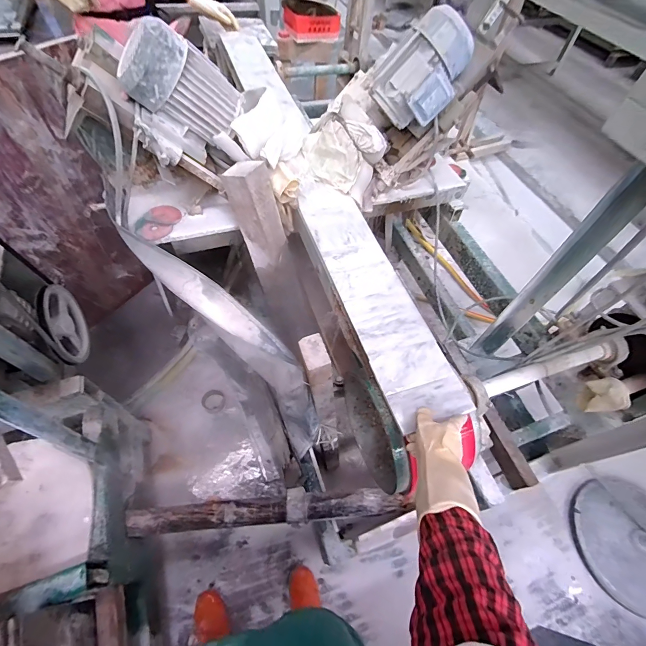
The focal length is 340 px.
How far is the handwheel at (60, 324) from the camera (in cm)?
89.2
